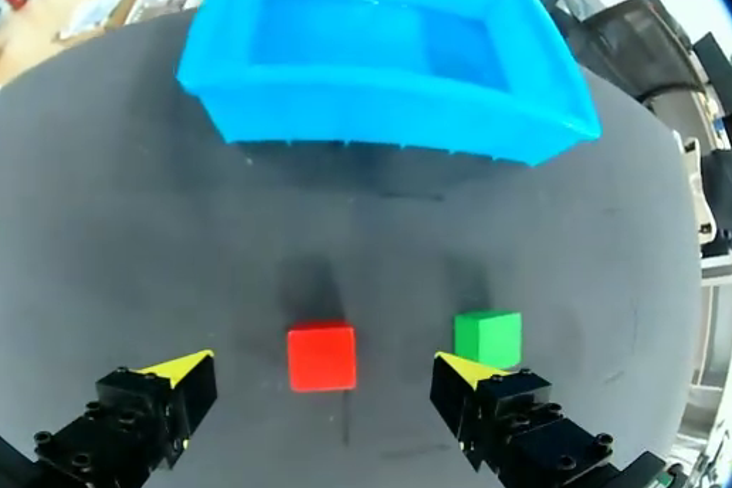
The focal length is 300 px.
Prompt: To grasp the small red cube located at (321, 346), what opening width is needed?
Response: The small red cube located at (321, 346) is approximately 3.0 centimetres in width.

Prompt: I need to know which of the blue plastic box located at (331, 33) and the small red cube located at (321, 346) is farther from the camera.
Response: Of the two, the blue plastic box located at (331, 33) and the small red cube located at (321, 346), the farther is the blue plastic box.

